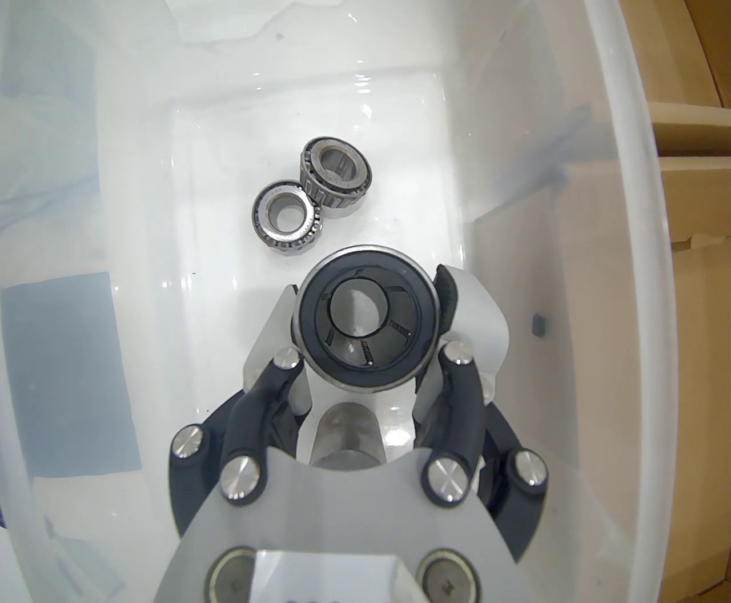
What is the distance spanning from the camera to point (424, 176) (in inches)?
6.28

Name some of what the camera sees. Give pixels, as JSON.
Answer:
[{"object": "clear plastic bin", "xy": [605, 239]}, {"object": "large black bearing", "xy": [369, 318]}]

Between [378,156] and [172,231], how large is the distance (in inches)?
5.15

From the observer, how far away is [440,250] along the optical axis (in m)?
0.160

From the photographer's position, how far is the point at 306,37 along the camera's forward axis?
0.130m

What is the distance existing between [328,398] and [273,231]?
10.1 cm

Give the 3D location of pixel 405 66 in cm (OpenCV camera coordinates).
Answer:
(3.0, -13.4, 15.4)

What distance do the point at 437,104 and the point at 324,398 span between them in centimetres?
18.8

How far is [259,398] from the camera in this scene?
7.6 centimetres

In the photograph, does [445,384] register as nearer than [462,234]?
Yes

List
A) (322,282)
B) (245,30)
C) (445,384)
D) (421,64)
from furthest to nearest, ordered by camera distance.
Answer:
(421,64) → (245,30) → (322,282) → (445,384)

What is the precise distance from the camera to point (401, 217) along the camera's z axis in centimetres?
16.0

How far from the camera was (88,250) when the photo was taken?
16.0 cm

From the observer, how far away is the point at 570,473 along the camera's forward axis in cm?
9.8

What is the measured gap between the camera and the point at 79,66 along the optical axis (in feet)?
0.420

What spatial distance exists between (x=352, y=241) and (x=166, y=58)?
134mm

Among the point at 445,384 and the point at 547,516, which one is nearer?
the point at 445,384

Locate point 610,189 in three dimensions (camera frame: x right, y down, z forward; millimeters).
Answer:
(72, -29, 71)
